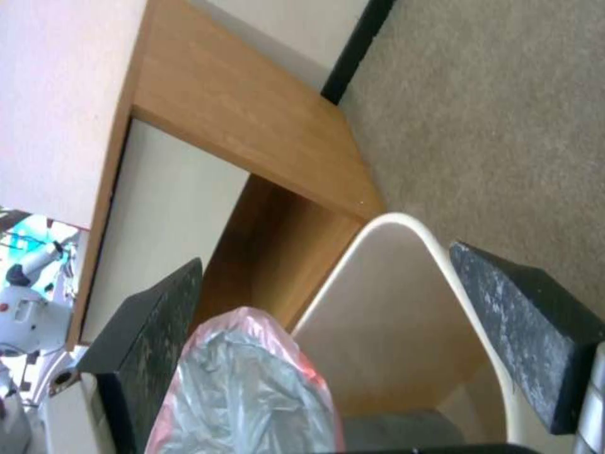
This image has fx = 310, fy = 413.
[INFO] deeper object, the spot at 120,321 vs the spot at 426,205: spot at 426,205
[INFO] farthest of the spot at 478,290 and the spot at 80,30: spot at 80,30
[INFO] the spot at 438,28 depth from viewpoint (millimetres): 581
[INFO] sensor-to-spot at 491,130 distance (millimetres): 465
[INFO] the spot at 478,290 to the spot at 80,30 straight line (millimetres): 718
